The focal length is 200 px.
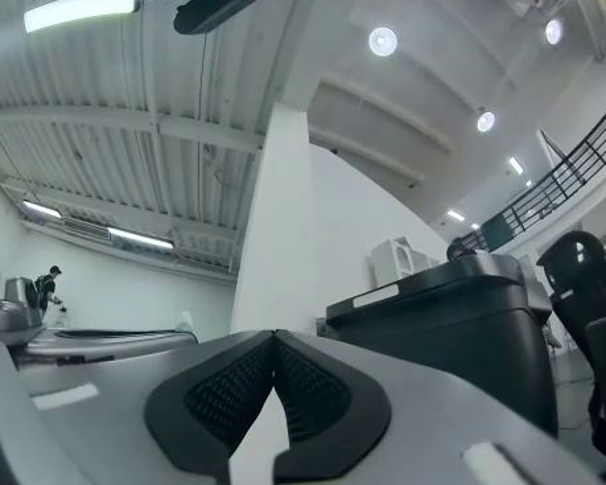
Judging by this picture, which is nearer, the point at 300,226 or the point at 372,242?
the point at 300,226

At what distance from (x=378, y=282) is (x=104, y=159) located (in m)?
3.494

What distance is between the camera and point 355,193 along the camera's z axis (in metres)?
2.600

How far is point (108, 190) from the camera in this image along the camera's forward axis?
2100 mm

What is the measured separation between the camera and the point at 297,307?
57.9 cm

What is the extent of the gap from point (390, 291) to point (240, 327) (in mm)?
369

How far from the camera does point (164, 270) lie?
355.2 centimetres

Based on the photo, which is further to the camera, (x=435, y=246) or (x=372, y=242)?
(x=435, y=246)

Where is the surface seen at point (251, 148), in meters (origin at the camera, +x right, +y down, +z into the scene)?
(-0.434, -0.818, 1.588)

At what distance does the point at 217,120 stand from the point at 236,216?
1.410 m

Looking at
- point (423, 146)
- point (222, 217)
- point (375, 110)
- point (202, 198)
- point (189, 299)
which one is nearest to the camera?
point (202, 198)

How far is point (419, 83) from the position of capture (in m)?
3.846

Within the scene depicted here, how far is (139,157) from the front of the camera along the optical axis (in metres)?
1.751

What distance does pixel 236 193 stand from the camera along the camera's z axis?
2.331 meters

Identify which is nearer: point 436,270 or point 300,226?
point 436,270

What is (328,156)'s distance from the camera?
2.822 meters

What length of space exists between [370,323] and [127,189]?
10.669 feet

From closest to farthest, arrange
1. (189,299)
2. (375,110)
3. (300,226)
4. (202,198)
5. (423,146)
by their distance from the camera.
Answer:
(300,226) < (202,198) < (189,299) < (375,110) < (423,146)

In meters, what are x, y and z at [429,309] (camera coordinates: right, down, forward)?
(0.262, 0.138, 0.374)

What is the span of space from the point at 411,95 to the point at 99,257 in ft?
27.357

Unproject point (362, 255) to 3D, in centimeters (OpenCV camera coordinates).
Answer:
(62.0, 13.8, 206.3)

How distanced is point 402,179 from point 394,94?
2920 millimetres

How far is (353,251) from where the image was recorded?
79.69 inches
